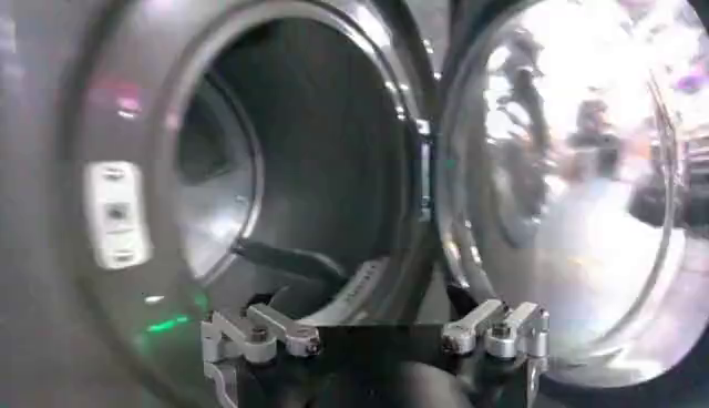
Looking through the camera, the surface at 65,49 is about 255 mm away.
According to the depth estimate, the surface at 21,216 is 257 mm from the camera.
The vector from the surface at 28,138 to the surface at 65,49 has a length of 67 mm.
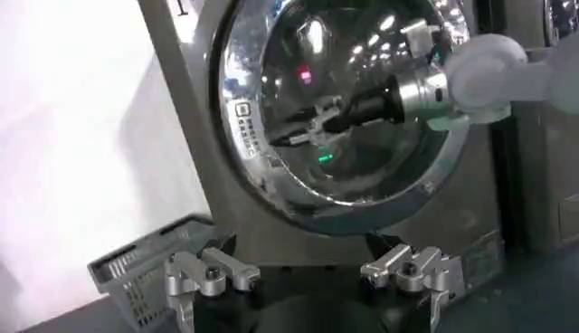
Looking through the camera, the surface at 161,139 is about 1362 mm away.
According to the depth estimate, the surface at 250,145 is 530 mm from the camera.
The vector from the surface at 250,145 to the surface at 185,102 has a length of 141 mm.
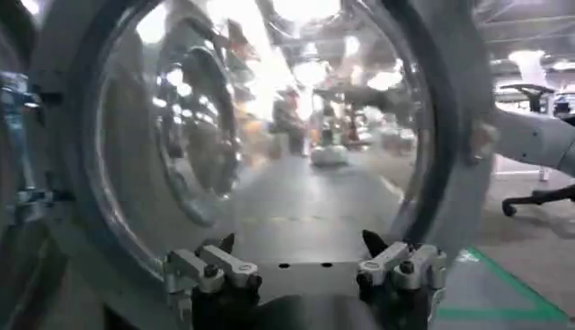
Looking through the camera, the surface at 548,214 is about 1687 mm away.
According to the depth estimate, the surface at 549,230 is 1460 mm from the camera.
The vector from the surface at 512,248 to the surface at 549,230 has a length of 393 mm.
